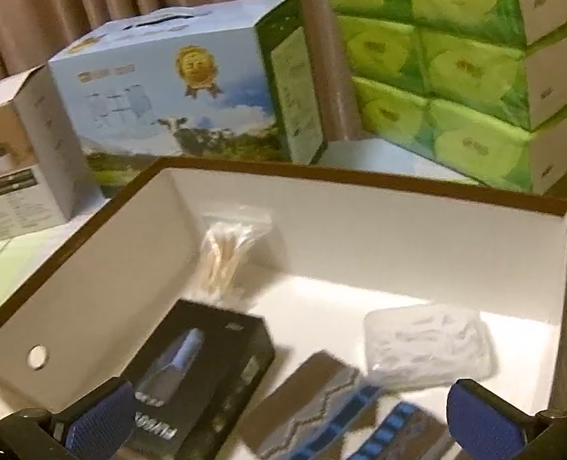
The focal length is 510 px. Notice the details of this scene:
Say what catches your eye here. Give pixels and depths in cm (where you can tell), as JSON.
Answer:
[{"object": "clear plastic packet", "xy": [428, 346]}, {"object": "folded grey-blue patterned sock", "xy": [356, 446], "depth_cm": 29.5}]

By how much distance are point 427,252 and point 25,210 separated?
19.66 inches

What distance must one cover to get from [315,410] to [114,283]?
20.5 cm

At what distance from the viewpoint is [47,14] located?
1.376 metres

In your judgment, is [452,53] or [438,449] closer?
[438,449]

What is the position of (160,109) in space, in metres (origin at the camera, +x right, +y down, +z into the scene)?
(-0.131, -0.130, 0.534)

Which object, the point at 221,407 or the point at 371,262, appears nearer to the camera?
the point at 221,407

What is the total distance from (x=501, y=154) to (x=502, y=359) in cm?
21.3

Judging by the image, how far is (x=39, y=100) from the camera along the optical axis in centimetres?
59.2

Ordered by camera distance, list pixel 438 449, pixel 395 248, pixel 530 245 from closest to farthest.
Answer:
pixel 438 449 < pixel 530 245 < pixel 395 248

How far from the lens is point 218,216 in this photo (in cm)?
46.0

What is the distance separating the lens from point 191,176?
448mm

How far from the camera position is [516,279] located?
0.346 metres

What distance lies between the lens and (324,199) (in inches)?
15.39

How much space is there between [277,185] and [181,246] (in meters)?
0.136

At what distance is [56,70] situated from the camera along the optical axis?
546 mm

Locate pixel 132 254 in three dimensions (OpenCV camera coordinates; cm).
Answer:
(-13.0, 2.0, 43.6)

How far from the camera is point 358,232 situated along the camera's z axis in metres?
0.395
